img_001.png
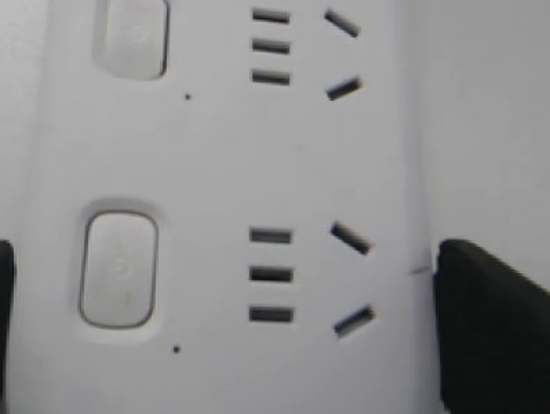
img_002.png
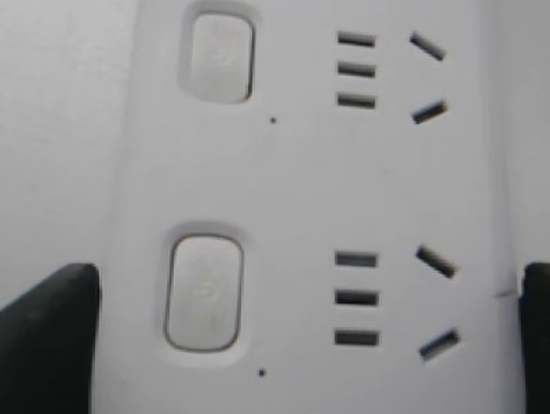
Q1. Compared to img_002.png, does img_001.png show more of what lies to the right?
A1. yes

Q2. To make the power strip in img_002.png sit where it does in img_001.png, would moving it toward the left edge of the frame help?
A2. yes

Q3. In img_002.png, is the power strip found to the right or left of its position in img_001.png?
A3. right

